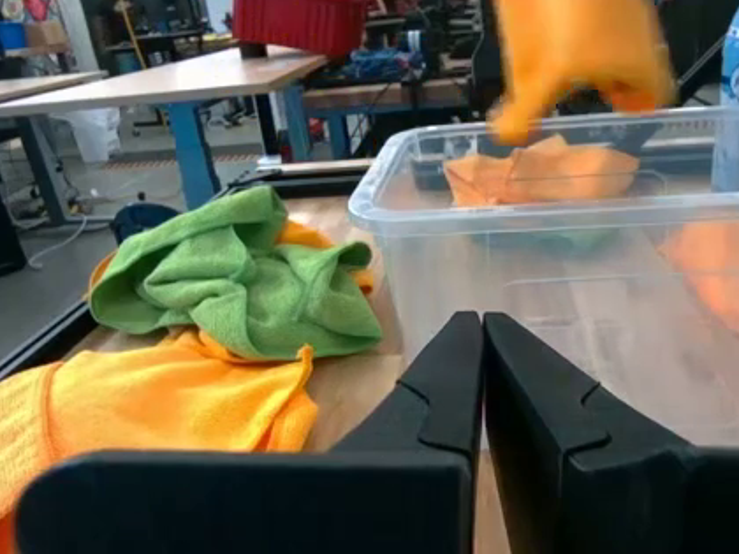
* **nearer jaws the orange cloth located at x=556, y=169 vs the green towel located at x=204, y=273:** orange cloth
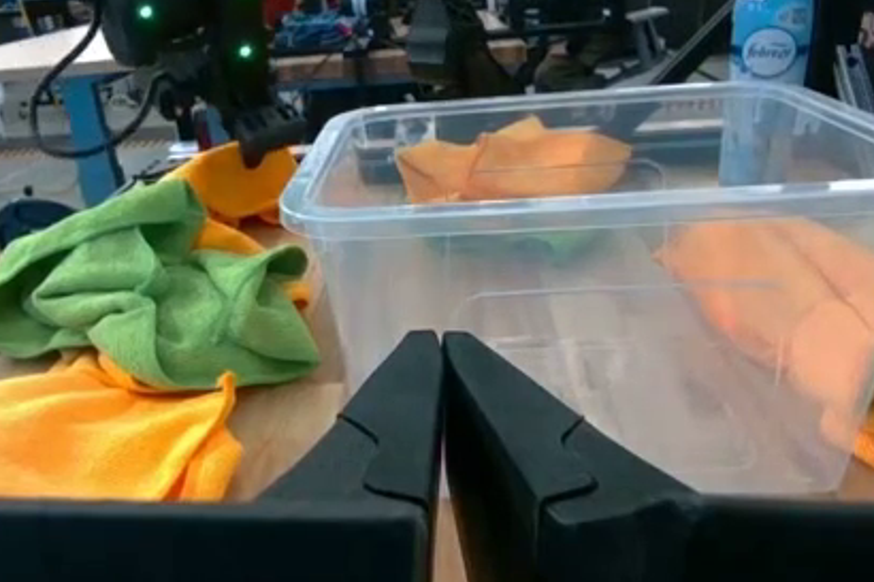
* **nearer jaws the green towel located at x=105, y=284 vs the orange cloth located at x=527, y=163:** orange cloth
